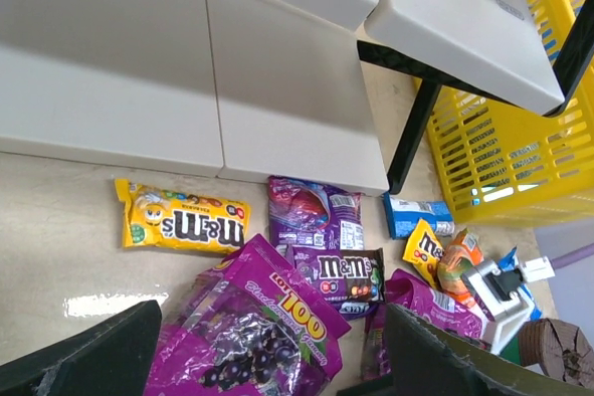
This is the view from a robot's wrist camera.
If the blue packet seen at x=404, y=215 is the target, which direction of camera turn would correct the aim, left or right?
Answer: right
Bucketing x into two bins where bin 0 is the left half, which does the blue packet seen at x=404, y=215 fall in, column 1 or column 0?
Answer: column 1
